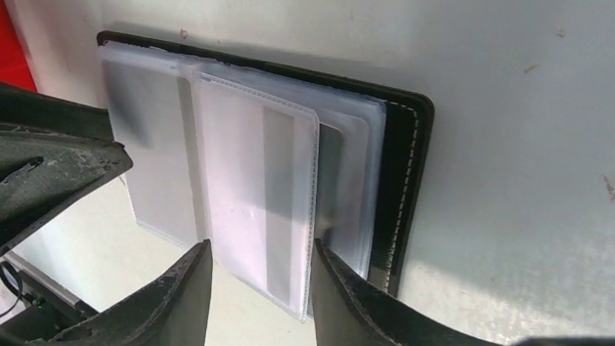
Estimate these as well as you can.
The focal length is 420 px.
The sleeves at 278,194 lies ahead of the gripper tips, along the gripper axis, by 2 centimeters.
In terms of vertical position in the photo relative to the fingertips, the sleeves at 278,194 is further up.
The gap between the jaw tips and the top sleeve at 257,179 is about 3 centimeters.
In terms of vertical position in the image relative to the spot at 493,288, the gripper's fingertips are further up.
